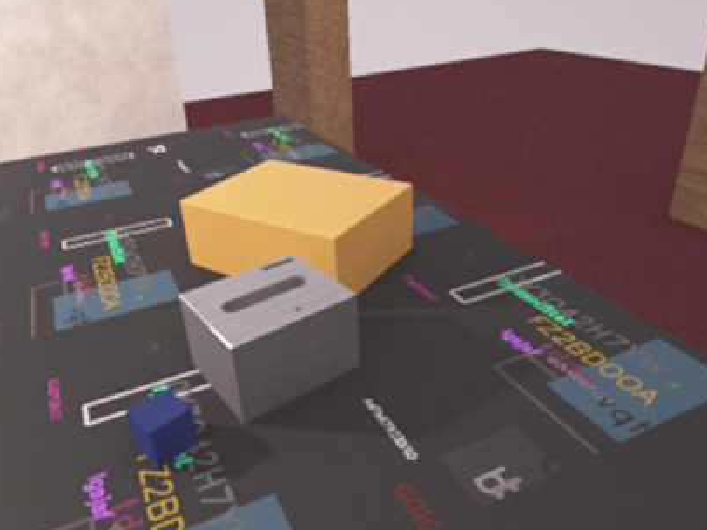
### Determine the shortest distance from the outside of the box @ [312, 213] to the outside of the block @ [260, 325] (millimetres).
Roughly 27 millimetres

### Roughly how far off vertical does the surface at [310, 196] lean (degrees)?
Roughly 90 degrees

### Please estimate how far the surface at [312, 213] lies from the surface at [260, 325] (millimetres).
Roughly 171 millimetres

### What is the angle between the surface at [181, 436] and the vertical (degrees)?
Roughly 0 degrees

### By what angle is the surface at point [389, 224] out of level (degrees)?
Roughly 90 degrees

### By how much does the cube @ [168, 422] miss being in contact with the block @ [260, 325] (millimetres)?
Roughly 32 millimetres

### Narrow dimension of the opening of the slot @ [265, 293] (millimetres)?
Roughly 17 millimetres

